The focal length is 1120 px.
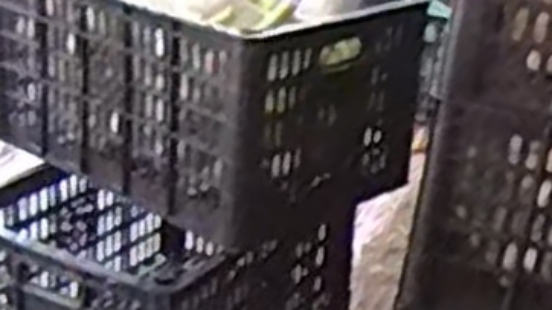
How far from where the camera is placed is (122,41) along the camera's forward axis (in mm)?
1150

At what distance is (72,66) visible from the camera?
48.67 inches

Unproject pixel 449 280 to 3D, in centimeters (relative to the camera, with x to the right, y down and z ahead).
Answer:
(16.5, 11.9, 106.5)

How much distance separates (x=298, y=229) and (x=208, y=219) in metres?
0.162

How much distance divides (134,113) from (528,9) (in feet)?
1.399

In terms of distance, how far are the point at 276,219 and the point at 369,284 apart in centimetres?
37.3

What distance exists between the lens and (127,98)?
1.167m

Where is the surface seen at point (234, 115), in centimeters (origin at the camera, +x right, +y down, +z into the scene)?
(-3.9, -3.7, 105.9)

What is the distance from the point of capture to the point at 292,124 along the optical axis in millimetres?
1117

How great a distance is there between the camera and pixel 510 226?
1023 mm

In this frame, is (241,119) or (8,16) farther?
(8,16)

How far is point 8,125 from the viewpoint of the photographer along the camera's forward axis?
53.36 inches

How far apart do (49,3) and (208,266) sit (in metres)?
0.353

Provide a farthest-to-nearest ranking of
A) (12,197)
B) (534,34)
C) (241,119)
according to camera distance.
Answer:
(12,197), (241,119), (534,34)

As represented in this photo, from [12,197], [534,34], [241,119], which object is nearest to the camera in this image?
[534,34]

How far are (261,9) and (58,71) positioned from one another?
263mm

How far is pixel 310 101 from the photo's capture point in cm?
112.0

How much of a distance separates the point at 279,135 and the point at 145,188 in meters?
0.164

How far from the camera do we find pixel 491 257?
1038 mm

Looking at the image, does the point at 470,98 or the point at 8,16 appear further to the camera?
the point at 8,16

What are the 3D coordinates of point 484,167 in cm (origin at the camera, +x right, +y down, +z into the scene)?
(18.8, 1.1, 101.1)

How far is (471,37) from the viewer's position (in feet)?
3.200
